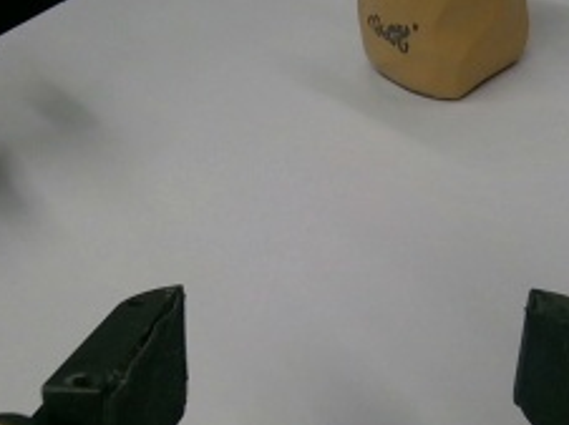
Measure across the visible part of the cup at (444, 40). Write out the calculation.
Real size ≈ 7.8 cm
Opposite edges: (363, 40), (527, 40)
Size in the image = 527 - 363 = 164 px
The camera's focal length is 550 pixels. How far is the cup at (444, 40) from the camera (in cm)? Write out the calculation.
Depth = focal length × real size / size in the image = 550 × 7.8 / 164 = 26.2 cm
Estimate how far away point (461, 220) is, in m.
0.215
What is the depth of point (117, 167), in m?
0.311
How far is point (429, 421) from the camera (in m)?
0.170
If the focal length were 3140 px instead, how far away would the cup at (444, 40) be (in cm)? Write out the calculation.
Depth = focal length × real size / size in the image = 3140 × 7.8 / 164 = 149.3 cm
